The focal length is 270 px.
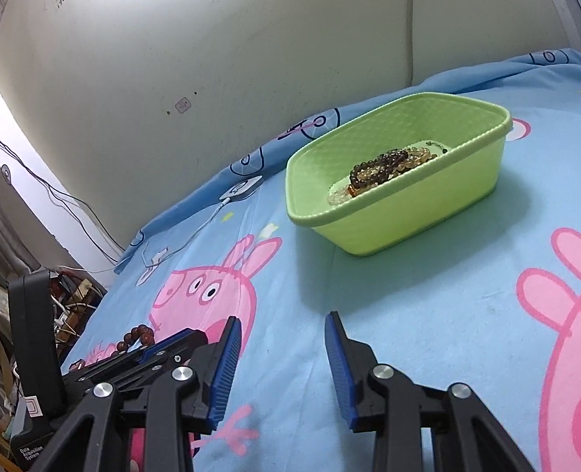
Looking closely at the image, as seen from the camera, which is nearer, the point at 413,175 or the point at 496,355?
the point at 496,355

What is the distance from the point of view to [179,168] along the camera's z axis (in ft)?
1.775

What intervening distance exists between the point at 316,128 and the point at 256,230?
19.8 centimetres

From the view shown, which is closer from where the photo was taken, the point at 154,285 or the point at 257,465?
the point at 257,465

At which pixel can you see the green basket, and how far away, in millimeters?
(367, 237), 163 millimeters

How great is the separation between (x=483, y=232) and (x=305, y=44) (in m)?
0.375

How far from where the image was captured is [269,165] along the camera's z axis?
46.1cm

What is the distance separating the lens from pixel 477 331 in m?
0.097

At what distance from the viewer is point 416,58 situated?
1.025 ft

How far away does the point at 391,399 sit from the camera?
62mm

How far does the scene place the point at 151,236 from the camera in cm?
67.0

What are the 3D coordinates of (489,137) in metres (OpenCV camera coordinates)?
(0.111, -0.058, 0.112)

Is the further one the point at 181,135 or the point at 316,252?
the point at 181,135

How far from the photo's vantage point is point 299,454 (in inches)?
3.86

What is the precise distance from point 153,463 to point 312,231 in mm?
222

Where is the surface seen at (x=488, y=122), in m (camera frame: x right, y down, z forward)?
(0.145, -0.087, 0.145)

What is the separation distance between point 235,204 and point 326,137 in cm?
22.8

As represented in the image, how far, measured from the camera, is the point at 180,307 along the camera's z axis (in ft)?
0.931
